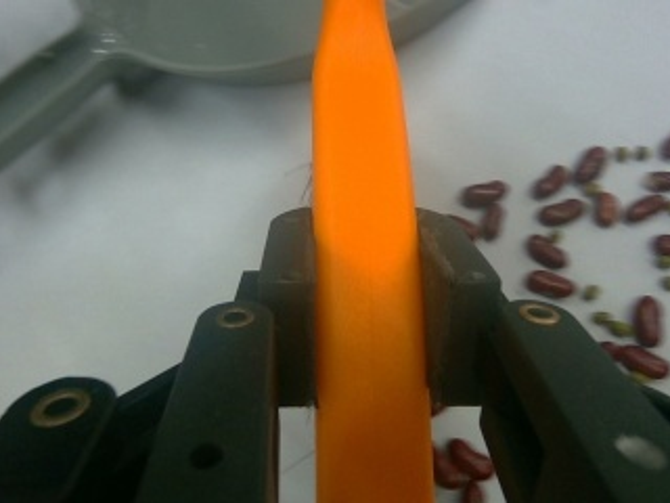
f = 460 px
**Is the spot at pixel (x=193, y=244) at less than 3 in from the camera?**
no

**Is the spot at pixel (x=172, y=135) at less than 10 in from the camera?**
yes

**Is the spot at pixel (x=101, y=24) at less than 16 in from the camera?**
yes

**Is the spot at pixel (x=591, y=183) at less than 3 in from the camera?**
no

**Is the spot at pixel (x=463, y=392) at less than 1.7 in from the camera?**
no

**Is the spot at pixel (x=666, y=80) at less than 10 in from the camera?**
yes

